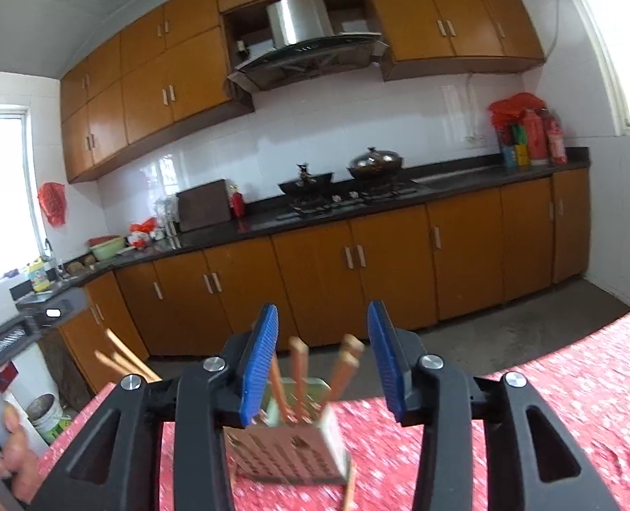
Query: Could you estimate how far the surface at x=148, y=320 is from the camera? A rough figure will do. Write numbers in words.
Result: five feet
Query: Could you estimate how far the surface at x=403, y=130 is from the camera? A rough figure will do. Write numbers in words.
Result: five feet
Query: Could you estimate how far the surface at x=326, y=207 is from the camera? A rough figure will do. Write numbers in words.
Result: five feet
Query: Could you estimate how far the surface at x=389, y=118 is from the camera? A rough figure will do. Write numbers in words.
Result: five feet
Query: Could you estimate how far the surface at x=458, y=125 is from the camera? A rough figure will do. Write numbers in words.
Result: five feet
